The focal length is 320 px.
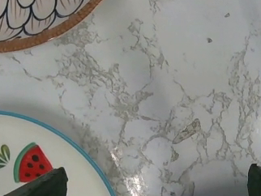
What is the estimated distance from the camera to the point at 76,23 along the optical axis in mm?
218

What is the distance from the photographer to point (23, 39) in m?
0.229

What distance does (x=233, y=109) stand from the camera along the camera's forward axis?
0.782 feet

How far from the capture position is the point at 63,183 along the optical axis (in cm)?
14.6

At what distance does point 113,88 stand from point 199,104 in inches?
2.66

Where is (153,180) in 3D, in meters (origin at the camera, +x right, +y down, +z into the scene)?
(0.018, 0.066, 0.245)

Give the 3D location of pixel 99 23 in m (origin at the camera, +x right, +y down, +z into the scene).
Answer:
(-0.023, -0.056, 0.255)

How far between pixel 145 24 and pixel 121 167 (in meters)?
0.112

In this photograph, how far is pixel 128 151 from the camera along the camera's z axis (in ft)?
0.817

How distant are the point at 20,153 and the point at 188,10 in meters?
0.170

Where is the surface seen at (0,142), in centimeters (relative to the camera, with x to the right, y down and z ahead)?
(-10.1, 3.5, 25.5)

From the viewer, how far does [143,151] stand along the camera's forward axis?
24.7cm

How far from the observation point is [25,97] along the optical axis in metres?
0.262

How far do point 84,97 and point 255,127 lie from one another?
134mm

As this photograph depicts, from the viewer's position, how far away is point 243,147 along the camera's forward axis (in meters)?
0.236

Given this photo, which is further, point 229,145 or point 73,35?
point 73,35

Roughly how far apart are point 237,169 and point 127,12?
148mm

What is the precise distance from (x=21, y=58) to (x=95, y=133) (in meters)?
0.083

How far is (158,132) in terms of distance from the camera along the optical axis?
0.246m
